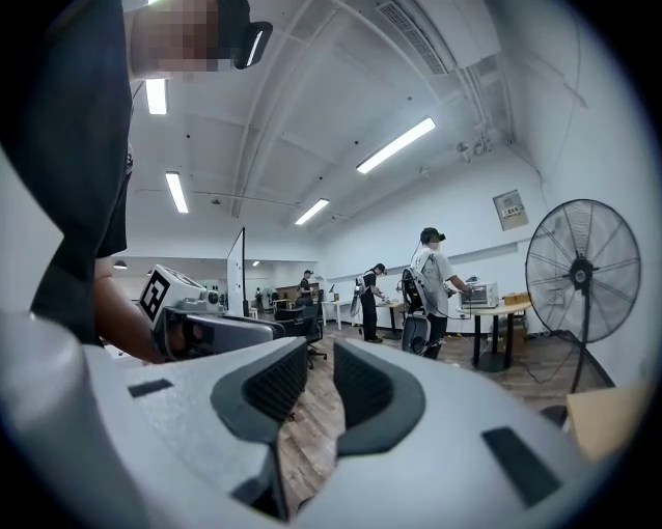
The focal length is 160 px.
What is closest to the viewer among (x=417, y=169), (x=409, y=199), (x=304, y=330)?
(x=304, y=330)

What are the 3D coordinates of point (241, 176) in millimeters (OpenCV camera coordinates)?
(-1841, -1841, 2715)

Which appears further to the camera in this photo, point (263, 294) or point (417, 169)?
point (263, 294)

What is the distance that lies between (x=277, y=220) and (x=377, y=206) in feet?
9.979

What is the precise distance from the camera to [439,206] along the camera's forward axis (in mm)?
2621

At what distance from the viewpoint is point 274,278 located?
5.438 m

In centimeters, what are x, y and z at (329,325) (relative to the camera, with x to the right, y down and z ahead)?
(-3.9, 195.1, 483.4)

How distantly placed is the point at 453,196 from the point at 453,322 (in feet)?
7.634

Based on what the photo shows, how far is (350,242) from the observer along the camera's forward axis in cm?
453.3

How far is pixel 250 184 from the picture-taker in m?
2.880

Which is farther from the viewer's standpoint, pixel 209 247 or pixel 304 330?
pixel 209 247

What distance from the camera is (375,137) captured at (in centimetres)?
212.3

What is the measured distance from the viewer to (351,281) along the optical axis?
4.592 metres

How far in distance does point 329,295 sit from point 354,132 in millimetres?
4579

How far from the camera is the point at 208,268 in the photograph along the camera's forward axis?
14.881ft

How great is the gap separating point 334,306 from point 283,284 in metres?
2.022

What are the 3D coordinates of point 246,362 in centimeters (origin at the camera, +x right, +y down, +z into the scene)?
(-4.3, 5.1, 6.6)

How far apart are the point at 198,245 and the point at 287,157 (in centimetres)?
324.6

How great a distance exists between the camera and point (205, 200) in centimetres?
317.8

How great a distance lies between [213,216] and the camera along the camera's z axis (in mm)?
3647

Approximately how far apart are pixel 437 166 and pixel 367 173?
1.383 metres

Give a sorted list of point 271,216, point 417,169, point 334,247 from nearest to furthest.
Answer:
point 417,169 → point 271,216 → point 334,247
